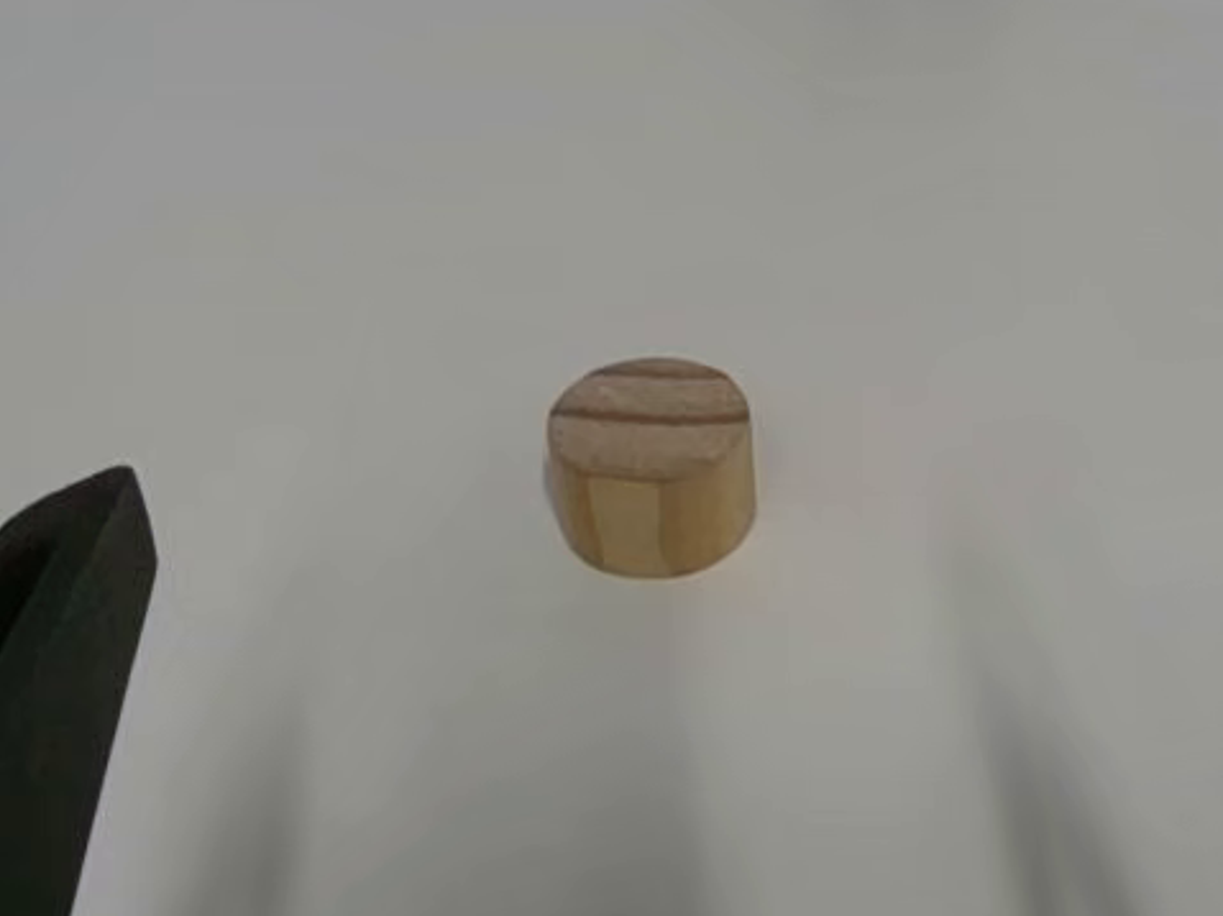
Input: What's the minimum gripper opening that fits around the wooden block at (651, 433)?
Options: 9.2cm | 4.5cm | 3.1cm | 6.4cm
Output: 3.1cm
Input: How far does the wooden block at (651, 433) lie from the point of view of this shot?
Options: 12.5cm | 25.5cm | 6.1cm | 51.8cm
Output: 25.5cm
